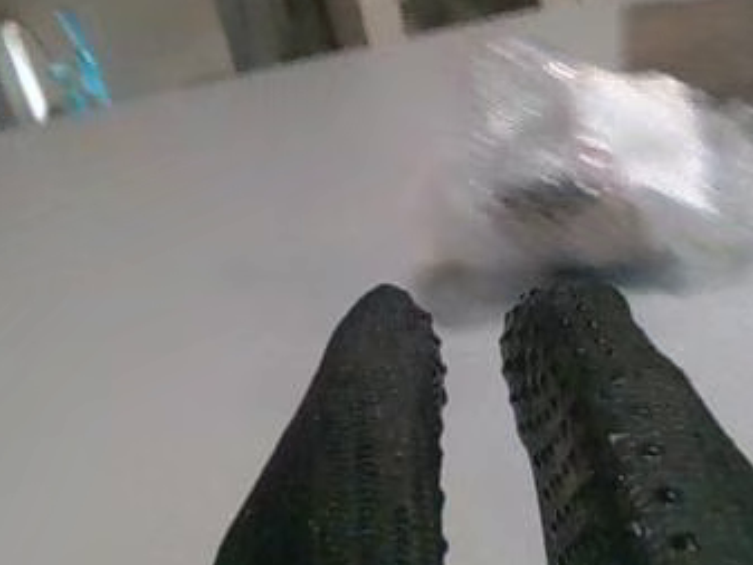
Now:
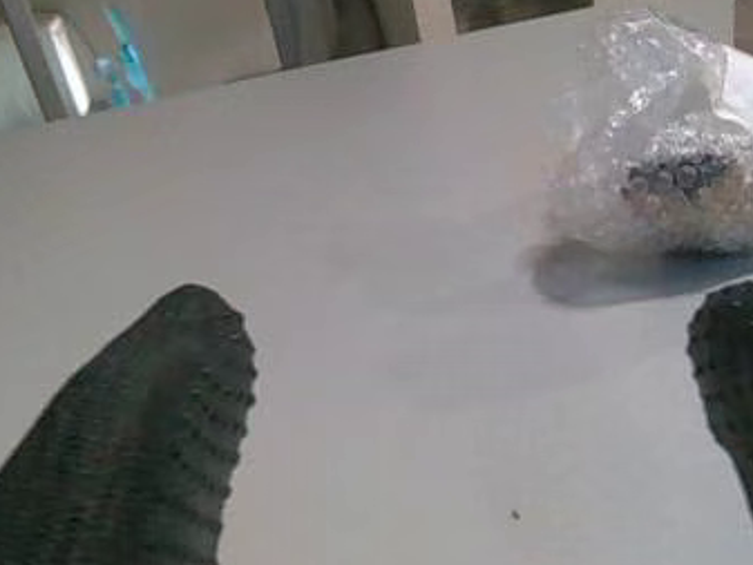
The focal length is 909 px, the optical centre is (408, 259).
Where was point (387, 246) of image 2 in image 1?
[281, 265]
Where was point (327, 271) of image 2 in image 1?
[219, 291]
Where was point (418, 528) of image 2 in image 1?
hidden
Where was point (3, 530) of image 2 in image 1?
on the gripper
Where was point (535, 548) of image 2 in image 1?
out of view
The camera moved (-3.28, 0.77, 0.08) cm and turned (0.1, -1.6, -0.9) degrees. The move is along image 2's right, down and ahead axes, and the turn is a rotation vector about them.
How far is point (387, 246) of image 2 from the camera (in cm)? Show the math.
In image 1: (281, 265)
Lens distortion: small
Corrected for the turn = (281, 265) rotated by (-0.1, 1.6, 0.9) degrees = (307, 265)
Disparity in x = 307 - 387 = -80 px
Pixels from centre = 307 - 408 = -101 px
Depth = (focal length * move right - pixels from centre * move ahead) / disparity = (909 * (-3.28) - (-101) * 0.08) / (-80) = (-2981.52 - (-8.08)) / (-80) = -2973.44 / (-80) = 37.2 cm
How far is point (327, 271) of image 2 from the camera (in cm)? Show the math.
In image 1: (219, 291)
Lens distortion: small
Corrected for the turn = (219, 291) rotated by (-0.1, 1.6, 0.9) degrees = (245, 290)
Disparity in x = 245 - 327 = -82 px
Pixels from centre = 245 - 408 = -163 px
Depth = (focal length * move right - pixels from centre * move ahead) / disparity = (909 * (-3.28) - (-163) * 0.08) / (-82) = (-2981.52 - (-13.04)) / (-82) = -2968.48 / (-82) = 36.2 cm
